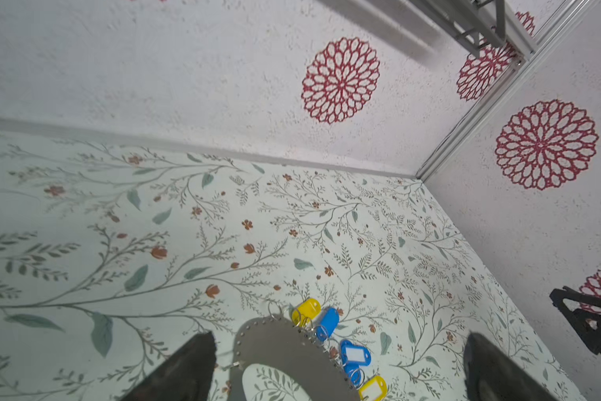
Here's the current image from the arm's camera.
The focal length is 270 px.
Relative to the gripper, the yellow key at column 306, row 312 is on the left.
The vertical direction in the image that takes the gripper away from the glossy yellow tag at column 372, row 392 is up.
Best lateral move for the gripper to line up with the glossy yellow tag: right.
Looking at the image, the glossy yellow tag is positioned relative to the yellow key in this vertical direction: down.
